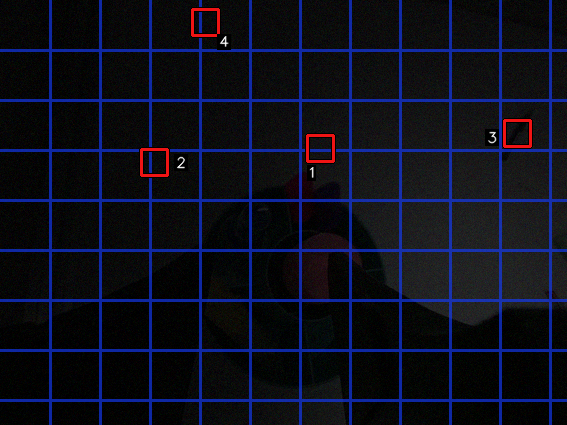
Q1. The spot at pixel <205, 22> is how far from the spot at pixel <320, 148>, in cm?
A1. 20.5

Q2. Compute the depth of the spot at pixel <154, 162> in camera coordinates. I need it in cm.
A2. 35.8

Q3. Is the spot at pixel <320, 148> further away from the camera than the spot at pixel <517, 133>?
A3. no

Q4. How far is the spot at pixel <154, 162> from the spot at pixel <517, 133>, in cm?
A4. 50.0

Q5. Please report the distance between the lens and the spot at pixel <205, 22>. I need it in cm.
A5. 43.0

